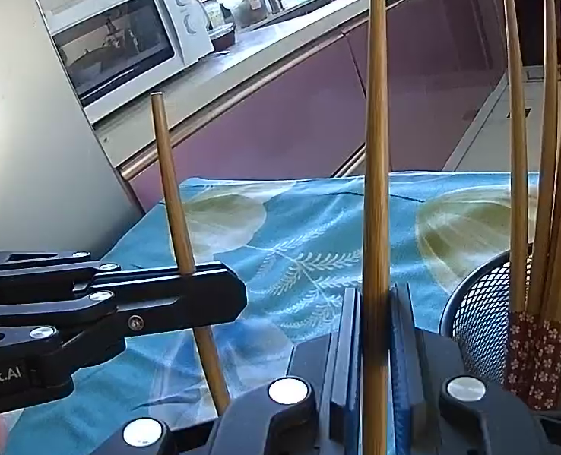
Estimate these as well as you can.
closer one (the spot at pixel (x=180, y=276), the spot at pixel (x=488, y=121)): spot at pixel (x=180, y=276)
less depth (the spot at pixel (x=45, y=225) vs the spot at pixel (x=429, y=238)): spot at pixel (x=429, y=238)
measured depth of the spot at pixel (x=132, y=254) (m): 0.538
